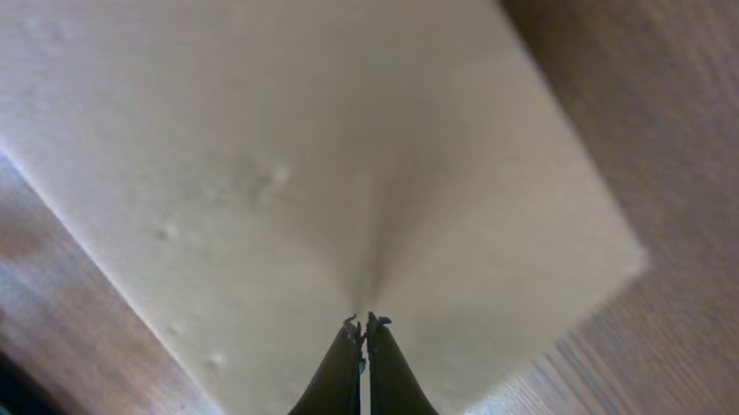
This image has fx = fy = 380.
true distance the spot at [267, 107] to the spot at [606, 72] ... 7.6 inches
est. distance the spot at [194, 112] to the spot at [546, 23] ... 7.5 inches
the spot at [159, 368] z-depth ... 10.9 inches
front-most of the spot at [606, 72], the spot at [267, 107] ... the spot at [267, 107]
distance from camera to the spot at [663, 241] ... 8.6 inches
